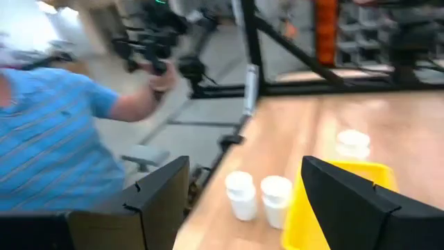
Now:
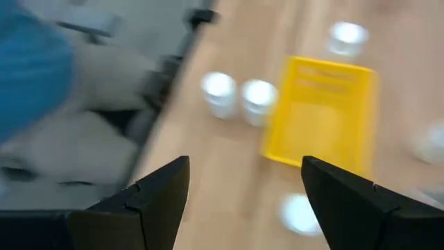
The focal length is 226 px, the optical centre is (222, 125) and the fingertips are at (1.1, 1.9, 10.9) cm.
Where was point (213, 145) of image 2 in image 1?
[234, 247]
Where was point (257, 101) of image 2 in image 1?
[274, 194]
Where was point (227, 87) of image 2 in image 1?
[247, 182]
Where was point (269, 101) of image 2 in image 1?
[286, 192]
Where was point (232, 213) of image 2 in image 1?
out of view
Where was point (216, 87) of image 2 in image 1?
[237, 182]
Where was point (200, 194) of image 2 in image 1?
out of view
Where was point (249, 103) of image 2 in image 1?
[268, 197]
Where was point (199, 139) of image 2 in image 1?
[220, 241]
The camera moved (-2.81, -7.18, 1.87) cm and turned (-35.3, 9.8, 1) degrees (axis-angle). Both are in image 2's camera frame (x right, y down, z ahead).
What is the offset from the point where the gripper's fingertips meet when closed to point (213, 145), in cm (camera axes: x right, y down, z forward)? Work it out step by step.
In image 1: (234, 247)
Lens distortion: small
Without the rotation = (234, 247) rotated by (35.3, -9.8, -1) degrees = (196, 98)
Parallax in y = 98 - 145 = -47 px
Pixels from centre = 98 - 125 = -27 px
Depth = (focal length · move down - pixels from centre · move ahead) / parallax = (226 · (-7.18) - (-27) · 1.87) / (-47) = (-1622.68 - (-50.49)) / (-47) = -1572.19 / (-47) = 33.5 cm
Right of the camera = (x - centre x) · depth / focal length = (213 - 222) · 33.5 / 226 = -1.3 cm
Down from the camera = (y - centre y) · depth / focal length = (145 - 125) · 33.5 / 226 = 3.0 cm
Offset = (right, down, depth) - fingertips = (-1.3, 3.0, 33.5) - (1.1, 1.9, 10.9) = (-2.4, 1.1, 22.6) cm
Would closing now pinch that exact spot? no
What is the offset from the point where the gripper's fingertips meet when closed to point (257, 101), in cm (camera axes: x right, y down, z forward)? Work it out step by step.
In image 1: (274, 194)
Lens distortion: small
Without the rotation = (274, 194) rotated by (35.3, -9.8, -1) degrees = (233, 49)
Parallax in y = 49 - 101 = -52 px
Pixels from centre = 49 - 125 = -76 px
Depth = (focal length · move down - pixels from centre · move ahead) / parallax = (226 · (-7.18) - (-76) · 1.87) / (-52) = (-1622.68 - (-142.12)) / (-52) = -1480.56 / (-52) = 28.5 cm
Right of the camera = (x - centre x) · depth / focal length = (257 - 222) · 28.5 / 226 = 4.4 cm
Down from the camera = (y - centre y) · depth / focal length = (101 - 125) · 28.5 / 226 = -3.0 cm
Offset = (right, down, depth) - fingertips = (4.4, -3.0, 28.5) - (1.1, 1.9, 10.9) = (3.3, -4.9, 17.6) cm
Would closing now pinch that exact spot? no
